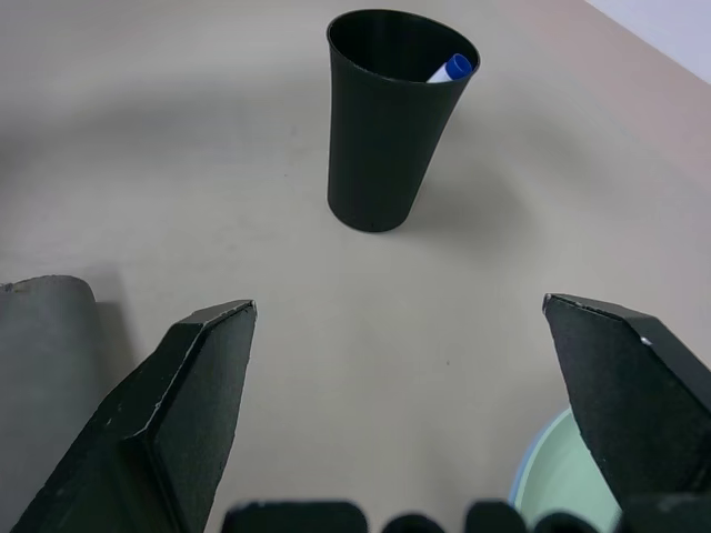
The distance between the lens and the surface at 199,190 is 28.9 cm.
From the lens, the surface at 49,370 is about 18.7 cm away.
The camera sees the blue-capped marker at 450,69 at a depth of 22.2 cm.
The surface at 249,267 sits 25.4 cm from the camera.
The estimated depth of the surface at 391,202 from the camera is 26.8 cm.
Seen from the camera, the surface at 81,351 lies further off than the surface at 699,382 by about 13.3 cm.
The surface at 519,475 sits 17.5 cm from the camera.
